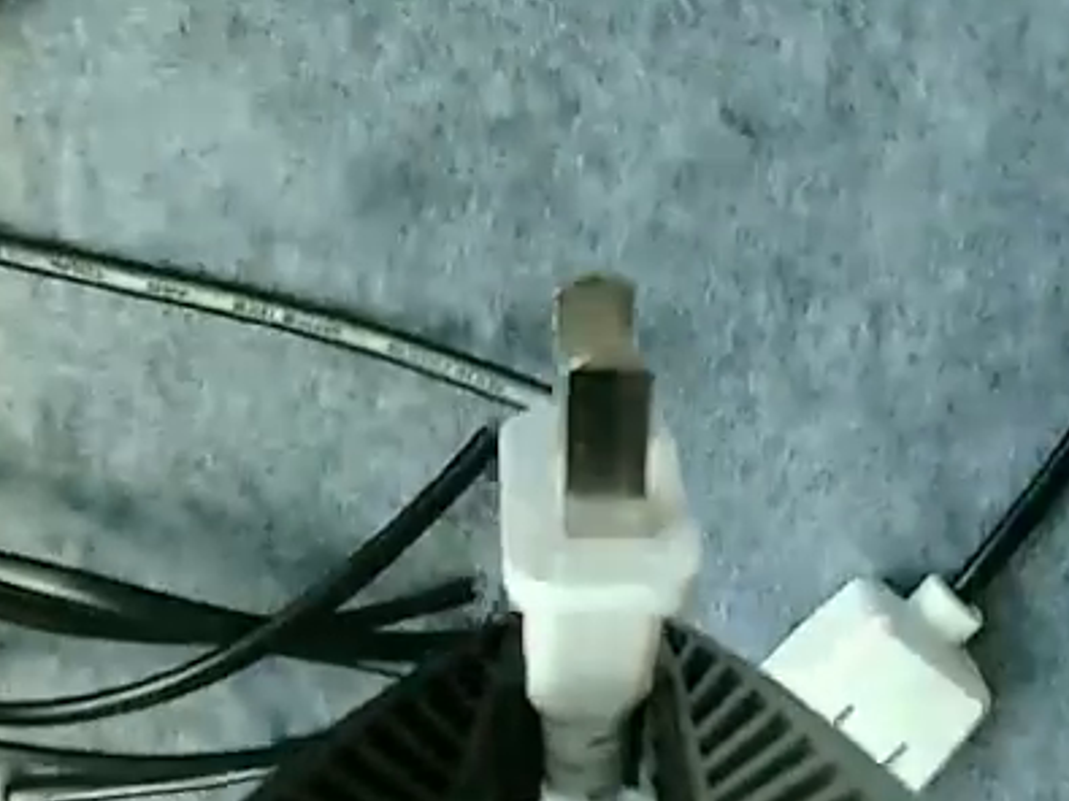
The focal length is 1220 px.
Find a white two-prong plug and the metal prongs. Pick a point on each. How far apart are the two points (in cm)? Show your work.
White two-prong plug: at (596, 547), depth ≈ 10.1 cm
Metal prongs: at (604, 388), depth ≈ 9.0 cm
Gap in the image plane ≈ 1.2 cm
Depth gap = 10.1 − 9.0 = 1.1 cm
Straight-line distance = √(gap in the image plane² + depth gap²) = √(1.2² + 1.1²) = 1.6 cm
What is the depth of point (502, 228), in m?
0.19
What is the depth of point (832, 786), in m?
0.10
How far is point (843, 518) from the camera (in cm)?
20.7
